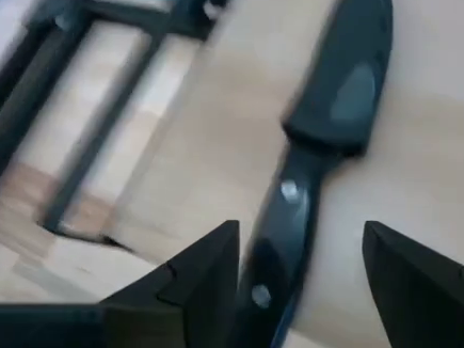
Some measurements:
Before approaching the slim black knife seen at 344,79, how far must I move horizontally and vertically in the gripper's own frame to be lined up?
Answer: It's 0.7 inches to the right and 1.7 inches up.
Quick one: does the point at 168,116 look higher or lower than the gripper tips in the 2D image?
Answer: The point at 168,116 is higher in the 2D image.
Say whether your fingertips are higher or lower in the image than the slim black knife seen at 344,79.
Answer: The fingertips are lower in the image.
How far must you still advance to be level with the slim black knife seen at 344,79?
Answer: 1.6 inches or so.
